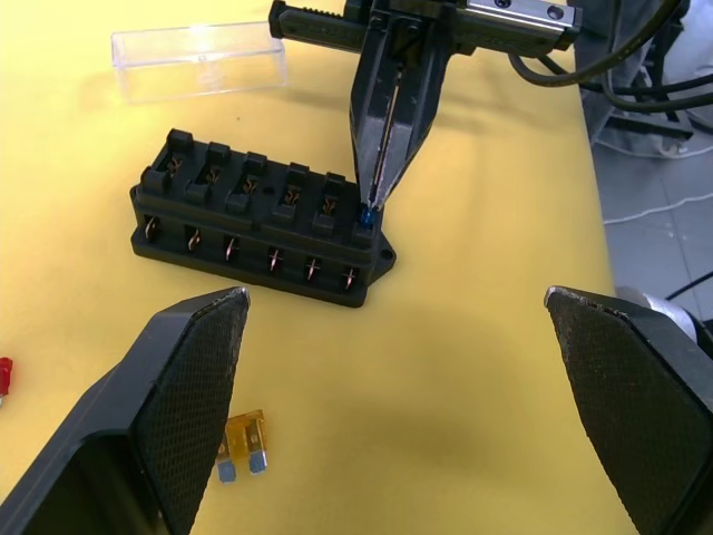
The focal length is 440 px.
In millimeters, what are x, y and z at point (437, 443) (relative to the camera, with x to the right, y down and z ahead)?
(26, 60, 146)

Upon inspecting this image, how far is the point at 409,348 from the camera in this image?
6.63 inches

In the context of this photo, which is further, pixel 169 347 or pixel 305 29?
pixel 305 29

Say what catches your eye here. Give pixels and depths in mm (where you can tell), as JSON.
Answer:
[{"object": "clear cover", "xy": [198, 58]}, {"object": "small blue fuse", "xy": [367, 215], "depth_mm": 157}]

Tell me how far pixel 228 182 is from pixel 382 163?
59mm

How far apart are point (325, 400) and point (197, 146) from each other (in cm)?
10.9

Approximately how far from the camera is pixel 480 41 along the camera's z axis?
0.544 ft

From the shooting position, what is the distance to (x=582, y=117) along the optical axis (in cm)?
28.0

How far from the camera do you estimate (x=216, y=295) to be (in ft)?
0.31

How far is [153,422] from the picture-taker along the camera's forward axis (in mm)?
60

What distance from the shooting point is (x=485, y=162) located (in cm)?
24.4

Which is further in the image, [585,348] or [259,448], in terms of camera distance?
[259,448]

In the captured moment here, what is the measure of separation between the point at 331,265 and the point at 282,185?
35 millimetres

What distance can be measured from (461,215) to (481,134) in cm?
7.1

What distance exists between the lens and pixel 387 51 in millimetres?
161

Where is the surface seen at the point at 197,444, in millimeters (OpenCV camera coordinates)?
(-27, 31, 73)

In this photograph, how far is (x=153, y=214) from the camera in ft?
0.54
